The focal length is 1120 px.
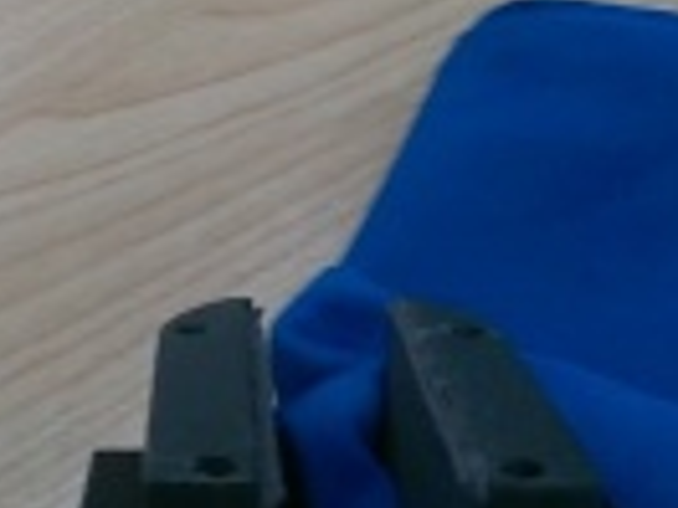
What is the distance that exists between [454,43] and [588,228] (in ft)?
0.119

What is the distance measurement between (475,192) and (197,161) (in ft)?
0.126

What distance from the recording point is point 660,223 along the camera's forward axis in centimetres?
12.5

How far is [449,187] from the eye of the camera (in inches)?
4.96

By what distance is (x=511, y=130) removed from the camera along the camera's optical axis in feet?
0.436

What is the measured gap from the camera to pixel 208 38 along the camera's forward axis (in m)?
0.159

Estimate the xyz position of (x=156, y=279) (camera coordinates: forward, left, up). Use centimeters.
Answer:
(13.3, 2.2, -0.3)

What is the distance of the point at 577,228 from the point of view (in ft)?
0.407

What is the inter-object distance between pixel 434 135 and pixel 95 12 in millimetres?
59

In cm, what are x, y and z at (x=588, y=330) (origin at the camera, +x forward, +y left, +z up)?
(11.4, -2.5, -0.8)

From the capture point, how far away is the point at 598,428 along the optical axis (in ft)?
0.334

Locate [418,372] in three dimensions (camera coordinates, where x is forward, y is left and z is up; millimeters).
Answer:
(88, -6, -9)

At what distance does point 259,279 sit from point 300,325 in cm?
2.3

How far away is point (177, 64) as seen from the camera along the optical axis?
155mm

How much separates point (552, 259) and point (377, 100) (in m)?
0.043

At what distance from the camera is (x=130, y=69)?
0.154 meters

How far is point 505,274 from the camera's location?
119 mm
